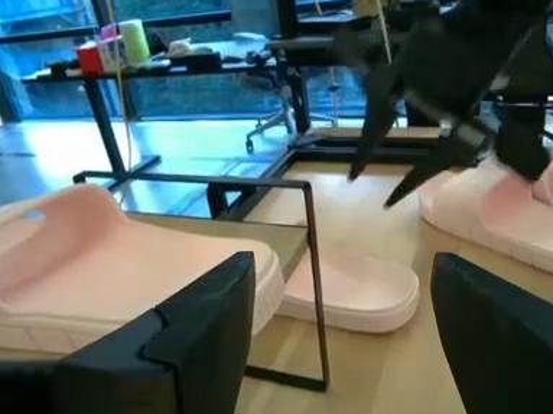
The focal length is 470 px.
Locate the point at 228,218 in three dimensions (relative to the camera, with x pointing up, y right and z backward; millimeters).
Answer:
(-15, -64, -651)

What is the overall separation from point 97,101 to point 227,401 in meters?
3.052

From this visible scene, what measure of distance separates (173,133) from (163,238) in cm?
361.5

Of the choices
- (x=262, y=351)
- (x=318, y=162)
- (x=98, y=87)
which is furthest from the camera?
(x=98, y=87)

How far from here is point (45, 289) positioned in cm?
25.3

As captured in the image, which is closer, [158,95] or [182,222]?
[182,222]

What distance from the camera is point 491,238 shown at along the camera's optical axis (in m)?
0.492

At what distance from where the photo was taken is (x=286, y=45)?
3.627 ft

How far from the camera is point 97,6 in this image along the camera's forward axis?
12.081 ft

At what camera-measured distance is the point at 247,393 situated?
0.389 m

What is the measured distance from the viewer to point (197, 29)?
3.483 metres

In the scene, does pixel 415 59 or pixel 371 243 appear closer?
pixel 415 59

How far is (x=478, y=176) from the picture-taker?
1.741ft

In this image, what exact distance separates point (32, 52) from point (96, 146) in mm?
1074

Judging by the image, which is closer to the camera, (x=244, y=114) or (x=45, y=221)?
(x=45, y=221)

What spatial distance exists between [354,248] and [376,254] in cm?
3.0

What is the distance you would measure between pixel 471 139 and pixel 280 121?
319.9 cm

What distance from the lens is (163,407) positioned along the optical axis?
0.055 metres

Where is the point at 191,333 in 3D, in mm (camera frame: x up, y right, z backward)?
(-18, -12, -68)

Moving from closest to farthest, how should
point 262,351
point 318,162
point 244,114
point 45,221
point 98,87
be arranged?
point 45,221
point 262,351
point 318,162
point 98,87
point 244,114

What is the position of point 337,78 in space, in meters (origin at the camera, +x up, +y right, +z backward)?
(0.781, 0.370, -2.798)

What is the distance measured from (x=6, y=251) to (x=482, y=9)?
1.077ft

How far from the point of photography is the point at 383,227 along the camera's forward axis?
0.587 meters
